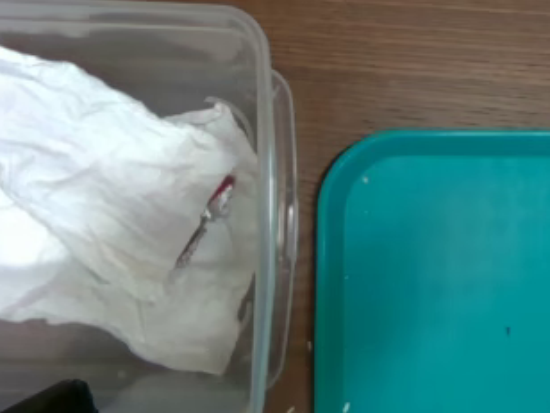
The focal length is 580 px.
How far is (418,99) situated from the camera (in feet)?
1.113

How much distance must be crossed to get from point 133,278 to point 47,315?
6.5 centimetres

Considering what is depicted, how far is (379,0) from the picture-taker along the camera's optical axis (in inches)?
13.53

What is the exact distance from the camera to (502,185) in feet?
1.073

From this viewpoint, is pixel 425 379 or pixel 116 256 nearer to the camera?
pixel 116 256

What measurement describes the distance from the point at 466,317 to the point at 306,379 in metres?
0.102

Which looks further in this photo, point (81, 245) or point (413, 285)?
point (413, 285)

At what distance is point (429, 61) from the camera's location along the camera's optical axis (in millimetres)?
339

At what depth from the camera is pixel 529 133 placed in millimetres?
313

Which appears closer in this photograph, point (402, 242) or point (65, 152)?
point (65, 152)

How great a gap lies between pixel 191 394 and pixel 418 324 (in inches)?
5.16

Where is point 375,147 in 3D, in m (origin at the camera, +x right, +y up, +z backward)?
(0.058, 0.034, -0.327)

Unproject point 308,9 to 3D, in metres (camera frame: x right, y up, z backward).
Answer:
(0.021, 0.118, -0.349)

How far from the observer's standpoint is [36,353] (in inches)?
14.34

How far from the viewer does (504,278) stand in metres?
0.326

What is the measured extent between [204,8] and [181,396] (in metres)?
0.196

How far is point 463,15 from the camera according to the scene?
33.6 cm

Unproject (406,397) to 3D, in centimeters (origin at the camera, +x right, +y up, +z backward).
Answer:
(7.7, -11.2, -33.2)

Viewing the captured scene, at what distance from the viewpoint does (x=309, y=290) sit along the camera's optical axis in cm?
34.5

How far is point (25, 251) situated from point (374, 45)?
0.739ft
